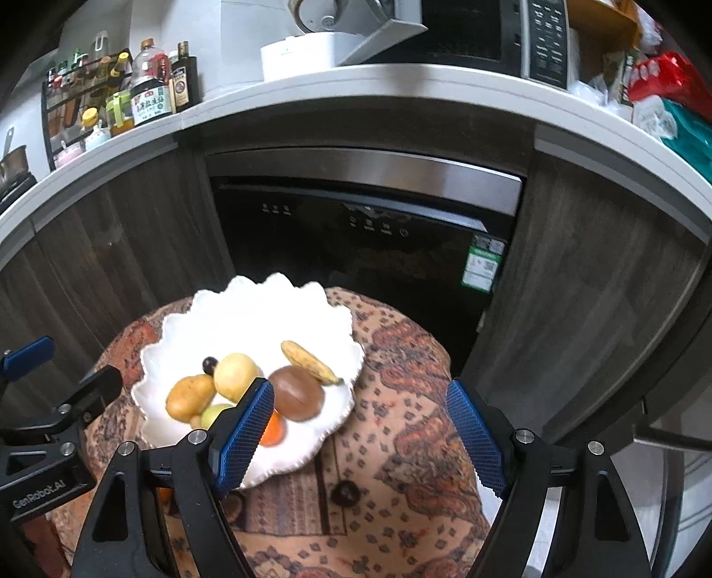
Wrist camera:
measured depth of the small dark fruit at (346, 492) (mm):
212
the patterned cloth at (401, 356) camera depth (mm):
351
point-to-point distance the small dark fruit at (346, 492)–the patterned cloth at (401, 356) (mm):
188
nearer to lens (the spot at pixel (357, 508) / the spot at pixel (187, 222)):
spot at pixel (357, 508)
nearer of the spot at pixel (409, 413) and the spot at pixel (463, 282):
spot at pixel (409, 413)
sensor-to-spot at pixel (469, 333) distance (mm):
443
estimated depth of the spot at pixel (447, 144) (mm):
272
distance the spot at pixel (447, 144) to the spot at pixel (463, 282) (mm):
198
